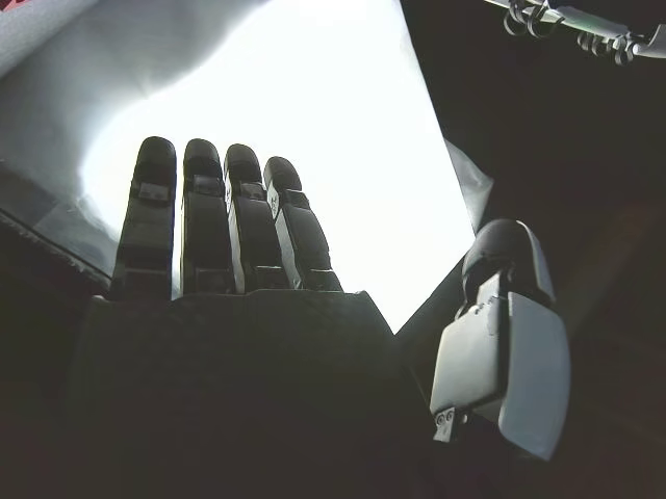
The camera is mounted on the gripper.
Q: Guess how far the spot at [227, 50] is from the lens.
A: 48.9 centimeters
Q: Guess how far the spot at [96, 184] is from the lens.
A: 47.6 centimeters
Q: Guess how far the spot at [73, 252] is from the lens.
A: 49.5 centimeters
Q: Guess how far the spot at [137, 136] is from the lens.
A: 47.7 centimeters
